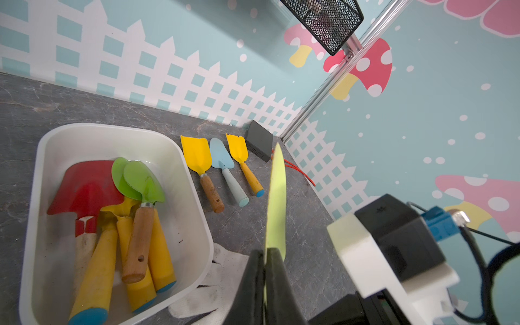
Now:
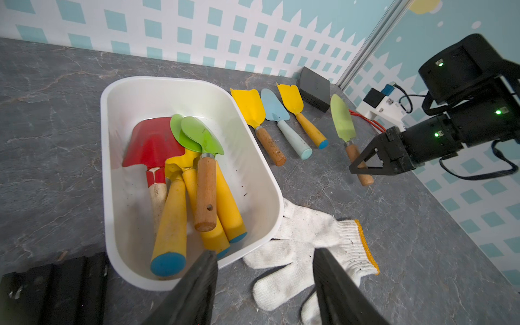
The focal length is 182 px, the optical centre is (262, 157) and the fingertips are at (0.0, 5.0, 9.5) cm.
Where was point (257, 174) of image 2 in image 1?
[193, 223]
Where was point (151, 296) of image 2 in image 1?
out of view
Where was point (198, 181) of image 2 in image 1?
[133, 232]
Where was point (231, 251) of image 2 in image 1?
[157, 301]
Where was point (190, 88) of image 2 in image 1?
[139, 136]
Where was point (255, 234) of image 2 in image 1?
[183, 282]
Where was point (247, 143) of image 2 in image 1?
[188, 192]
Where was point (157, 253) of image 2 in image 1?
[78, 310]
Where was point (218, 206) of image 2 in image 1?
[150, 256]
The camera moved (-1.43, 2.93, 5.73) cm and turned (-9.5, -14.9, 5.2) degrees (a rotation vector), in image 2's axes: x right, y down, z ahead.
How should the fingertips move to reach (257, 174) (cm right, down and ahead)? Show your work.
Match in image 1: (193, 223)
Lens distortion: small, but non-square pixels can throw off triangulation
Depth ≈ 24.3 cm
Right of the camera = (x − centre x) × depth / focal length = (257 − 262) × 24.3 / 182 = -0.7 cm
Down from the camera = (y − centre y) × depth / focal length = (174 − 157) × 24.3 / 182 = 2.3 cm
From the fingertips = (right, down, depth) − fingertips = (-0.7, 2.3, 24.3) − (0.0, 5.0, 9.5) = (-0.7, -2.7, 14.8) cm
Is that point where the fingertips would close? no
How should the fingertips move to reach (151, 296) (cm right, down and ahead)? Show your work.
Match in image 1: out of view, so can't triangulate
Depth ≈ 17.2 cm
Right of the camera ≈ -10.5 cm
Down from the camera ≈ 12.4 cm
From the fingertips = (right, down, depth) − fingertips = (-10.5, 12.4, 17.2) − (0.0, 5.0, 9.5) = (-10.5, 7.4, 7.7) cm
Is that point where the fingertips would close? no
